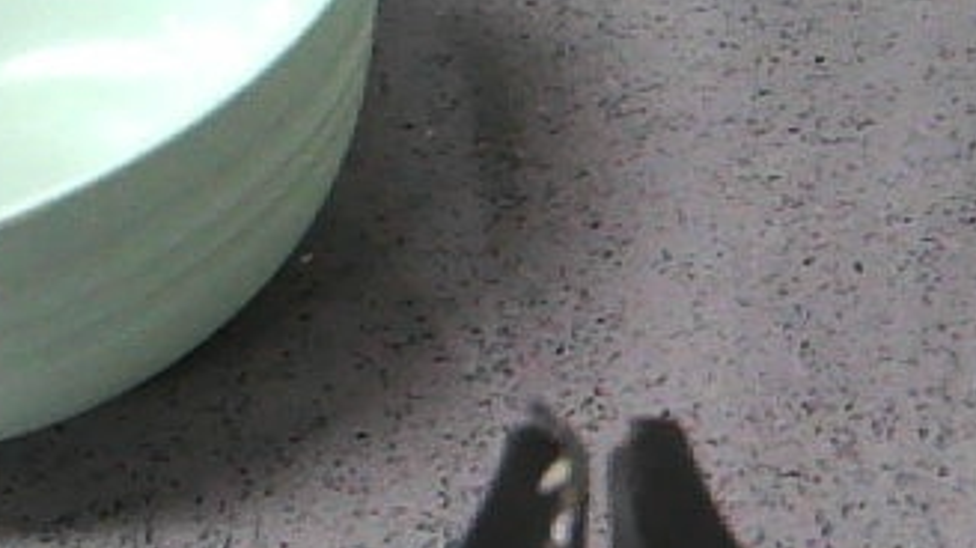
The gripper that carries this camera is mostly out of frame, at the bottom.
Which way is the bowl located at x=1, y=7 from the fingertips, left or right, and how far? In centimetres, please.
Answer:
15 left
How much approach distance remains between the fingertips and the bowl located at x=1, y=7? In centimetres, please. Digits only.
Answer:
28
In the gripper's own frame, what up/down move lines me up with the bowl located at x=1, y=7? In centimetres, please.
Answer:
4 down
